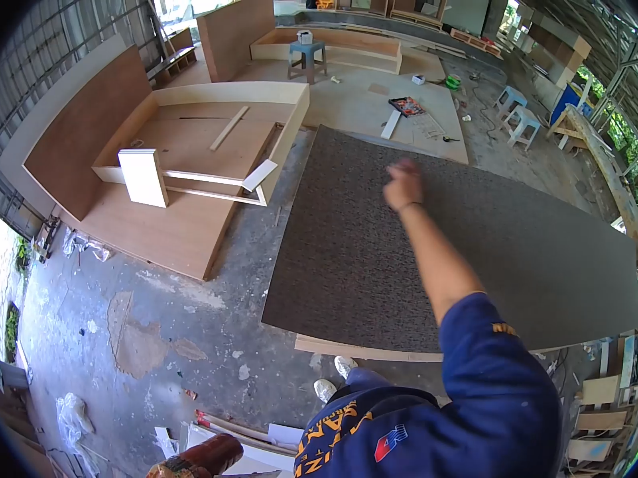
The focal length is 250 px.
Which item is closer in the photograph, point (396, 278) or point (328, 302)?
point (328, 302)

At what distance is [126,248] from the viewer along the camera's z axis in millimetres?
1611

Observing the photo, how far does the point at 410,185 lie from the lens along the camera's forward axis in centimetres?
51.6

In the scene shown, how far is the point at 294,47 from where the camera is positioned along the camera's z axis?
6.847ft

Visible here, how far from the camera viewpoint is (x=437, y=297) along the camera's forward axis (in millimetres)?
345

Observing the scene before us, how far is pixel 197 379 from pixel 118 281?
1038 mm

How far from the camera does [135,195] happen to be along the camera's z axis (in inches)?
63.45

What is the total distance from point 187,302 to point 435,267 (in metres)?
1.547

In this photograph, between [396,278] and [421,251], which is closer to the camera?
[421,251]

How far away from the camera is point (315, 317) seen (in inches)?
15.33

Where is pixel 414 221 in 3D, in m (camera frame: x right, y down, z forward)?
(0.179, -0.033, 0.440)

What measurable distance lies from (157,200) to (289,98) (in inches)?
54.63

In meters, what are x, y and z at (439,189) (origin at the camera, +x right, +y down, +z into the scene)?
(0.307, -0.126, 0.567)

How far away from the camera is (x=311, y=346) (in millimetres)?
420

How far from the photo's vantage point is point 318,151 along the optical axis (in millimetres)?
557

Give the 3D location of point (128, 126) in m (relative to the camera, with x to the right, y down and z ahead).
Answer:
(-2.180, -1.253, 1.946)

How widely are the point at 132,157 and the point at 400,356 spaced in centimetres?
200.2

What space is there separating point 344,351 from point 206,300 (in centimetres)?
130.1

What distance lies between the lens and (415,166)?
0.589 meters

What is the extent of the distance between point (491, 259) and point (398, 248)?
0.250 m
